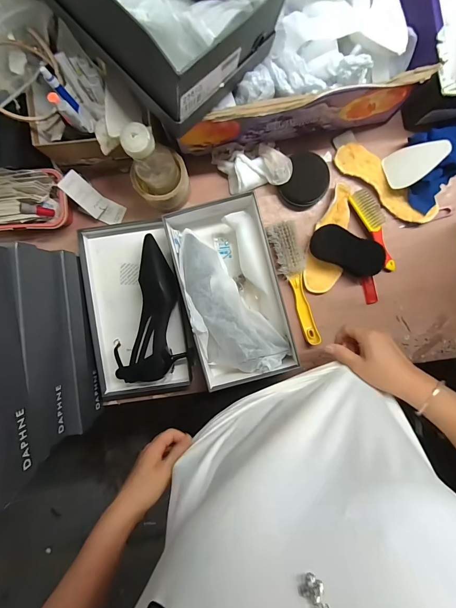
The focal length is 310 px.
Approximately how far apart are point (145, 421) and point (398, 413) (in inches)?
46.89

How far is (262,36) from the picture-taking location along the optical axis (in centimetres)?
37.7

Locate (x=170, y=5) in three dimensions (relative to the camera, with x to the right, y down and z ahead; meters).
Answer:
(-0.059, -0.309, 0.309)

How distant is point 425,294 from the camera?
58.7 cm

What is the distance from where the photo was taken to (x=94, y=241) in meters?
0.576

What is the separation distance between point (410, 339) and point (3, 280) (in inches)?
25.97

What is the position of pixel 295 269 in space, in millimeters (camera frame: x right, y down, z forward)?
(122, -62, 546)

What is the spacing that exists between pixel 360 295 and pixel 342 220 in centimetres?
14.4

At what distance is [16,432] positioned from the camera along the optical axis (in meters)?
0.369

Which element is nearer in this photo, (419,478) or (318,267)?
(419,478)

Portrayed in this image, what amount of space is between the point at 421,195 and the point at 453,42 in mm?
266

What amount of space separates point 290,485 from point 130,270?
1.491 ft

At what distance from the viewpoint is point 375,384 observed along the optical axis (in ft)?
1.366

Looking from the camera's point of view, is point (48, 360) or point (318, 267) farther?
point (318, 267)

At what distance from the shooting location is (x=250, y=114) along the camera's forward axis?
1.406 feet

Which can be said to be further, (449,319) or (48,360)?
(449,319)

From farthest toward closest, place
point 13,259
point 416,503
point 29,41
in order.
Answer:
point 29,41 > point 13,259 > point 416,503

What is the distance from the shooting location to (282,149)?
554mm

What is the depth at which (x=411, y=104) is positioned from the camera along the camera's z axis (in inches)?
21.05

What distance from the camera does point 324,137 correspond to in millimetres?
557

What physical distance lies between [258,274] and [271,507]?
0.353 metres

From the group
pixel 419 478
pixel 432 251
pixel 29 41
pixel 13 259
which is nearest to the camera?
pixel 419 478

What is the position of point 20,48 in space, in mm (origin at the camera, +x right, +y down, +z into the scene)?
(-294, -364, 426)
